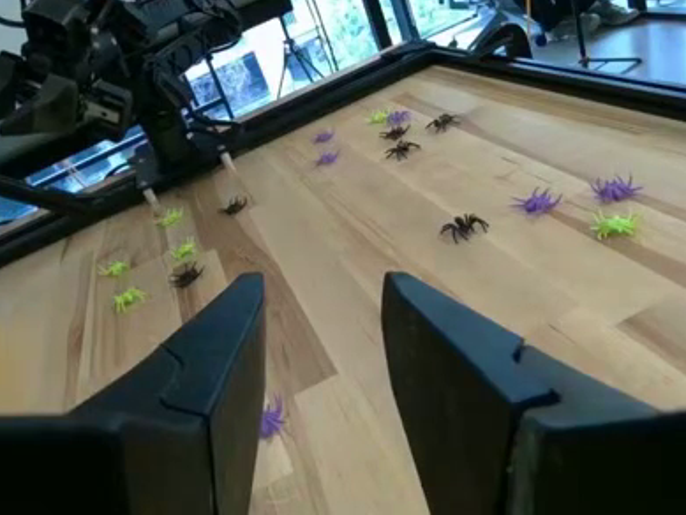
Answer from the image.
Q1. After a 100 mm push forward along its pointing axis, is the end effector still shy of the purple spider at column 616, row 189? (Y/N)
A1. Y

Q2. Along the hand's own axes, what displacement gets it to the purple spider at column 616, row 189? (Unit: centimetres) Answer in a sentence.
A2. The TCP reaches the purple spider at column 616, row 189 after a tool-frame translation of 22.1 cm to the right, 7.5 cm down and 26.9 cm forward.

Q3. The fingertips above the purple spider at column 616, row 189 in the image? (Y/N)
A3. N.

